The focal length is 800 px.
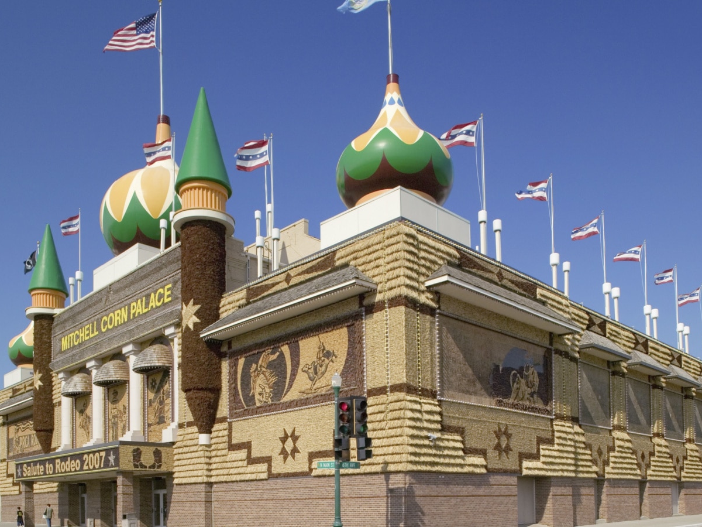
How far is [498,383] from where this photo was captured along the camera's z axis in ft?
94.2

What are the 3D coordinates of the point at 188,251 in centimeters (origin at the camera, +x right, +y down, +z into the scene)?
(-671, -50, 3320)

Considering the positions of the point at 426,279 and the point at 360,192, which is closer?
the point at 426,279

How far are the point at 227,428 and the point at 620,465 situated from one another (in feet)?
58.5

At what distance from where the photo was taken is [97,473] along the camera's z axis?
34.8 meters

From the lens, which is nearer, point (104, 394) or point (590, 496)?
point (590, 496)

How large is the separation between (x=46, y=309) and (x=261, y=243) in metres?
19.5

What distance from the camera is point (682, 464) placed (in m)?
43.1

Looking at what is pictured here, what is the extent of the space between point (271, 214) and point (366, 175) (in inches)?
258

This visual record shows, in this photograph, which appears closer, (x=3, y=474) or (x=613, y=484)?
(x=613, y=484)

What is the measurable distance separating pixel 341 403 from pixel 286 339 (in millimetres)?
10549

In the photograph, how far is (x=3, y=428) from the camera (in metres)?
56.3

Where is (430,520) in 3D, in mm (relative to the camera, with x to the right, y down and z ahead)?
(2435, 7838, 24397)

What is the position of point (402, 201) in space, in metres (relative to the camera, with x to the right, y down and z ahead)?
(1.93, -2.35, 30.23)

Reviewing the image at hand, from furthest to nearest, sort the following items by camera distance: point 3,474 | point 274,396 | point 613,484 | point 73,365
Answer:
point 3,474
point 73,365
point 613,484
point 274,396

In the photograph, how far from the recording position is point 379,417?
81.4 ft

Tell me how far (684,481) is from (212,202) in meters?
28.9

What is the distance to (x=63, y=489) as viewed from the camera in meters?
43.4

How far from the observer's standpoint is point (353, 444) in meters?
26.0

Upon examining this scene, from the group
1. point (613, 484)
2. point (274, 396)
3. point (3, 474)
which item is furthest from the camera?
point (3, 474)

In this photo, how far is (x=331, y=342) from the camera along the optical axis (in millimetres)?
27290

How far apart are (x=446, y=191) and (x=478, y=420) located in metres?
10.3

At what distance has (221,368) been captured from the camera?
106ft
